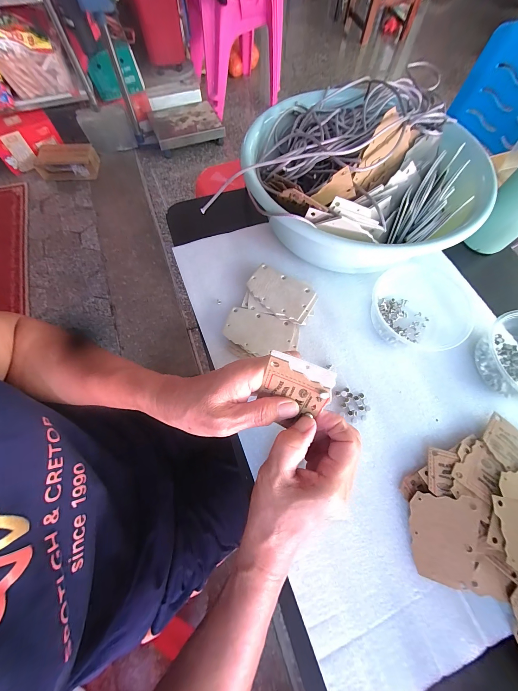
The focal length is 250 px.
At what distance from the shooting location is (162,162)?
1.618 metres

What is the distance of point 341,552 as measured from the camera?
241 millimetres

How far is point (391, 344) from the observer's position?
31.8 centimetres

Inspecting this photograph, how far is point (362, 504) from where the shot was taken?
25.8cm

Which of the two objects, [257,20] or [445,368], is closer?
[445,368]

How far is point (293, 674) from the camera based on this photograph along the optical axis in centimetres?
73.9

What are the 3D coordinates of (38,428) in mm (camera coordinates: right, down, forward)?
(-175, 66, 202)

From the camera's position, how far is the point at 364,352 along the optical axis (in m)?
0.320

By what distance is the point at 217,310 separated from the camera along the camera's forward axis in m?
0.336

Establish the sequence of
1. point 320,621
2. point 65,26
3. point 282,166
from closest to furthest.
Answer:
point 320,621 < point 282,166 < point 65,26

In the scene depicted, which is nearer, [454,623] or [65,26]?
[454,623]

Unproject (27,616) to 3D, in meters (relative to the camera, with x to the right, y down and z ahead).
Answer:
(-0.144, 0.168, 0.158)

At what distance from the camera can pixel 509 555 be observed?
0.227m

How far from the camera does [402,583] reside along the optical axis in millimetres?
233

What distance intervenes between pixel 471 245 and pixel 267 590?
0.503 meters

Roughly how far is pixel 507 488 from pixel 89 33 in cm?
210.5

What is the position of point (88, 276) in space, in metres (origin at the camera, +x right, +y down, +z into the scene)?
(-0.833, -0.337, 1.243)

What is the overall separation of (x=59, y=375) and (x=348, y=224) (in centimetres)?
32.9

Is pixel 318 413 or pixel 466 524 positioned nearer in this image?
pixel 318 413

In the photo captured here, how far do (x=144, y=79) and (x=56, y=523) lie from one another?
237.6 cm

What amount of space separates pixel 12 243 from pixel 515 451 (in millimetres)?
2024

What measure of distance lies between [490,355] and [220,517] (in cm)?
43.4

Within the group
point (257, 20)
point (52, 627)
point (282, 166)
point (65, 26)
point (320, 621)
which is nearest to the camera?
point (52, 627)
